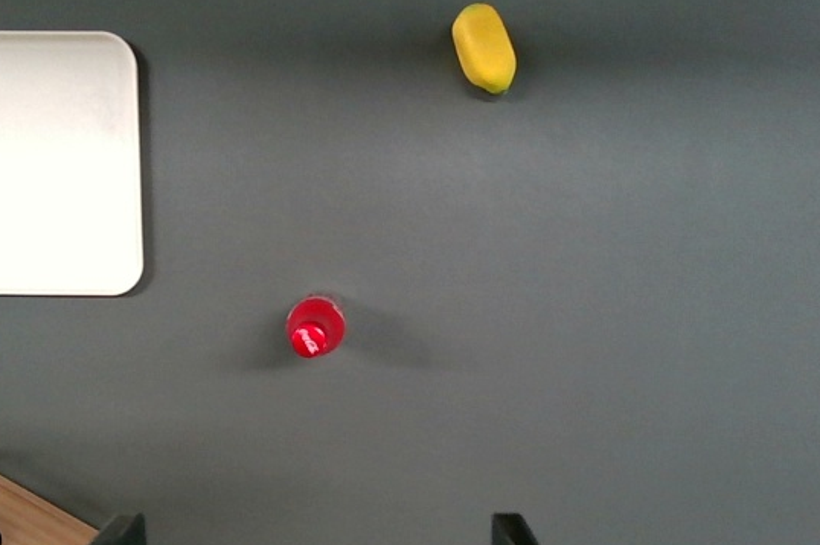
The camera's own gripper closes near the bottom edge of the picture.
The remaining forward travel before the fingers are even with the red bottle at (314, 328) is 30.6 cm.
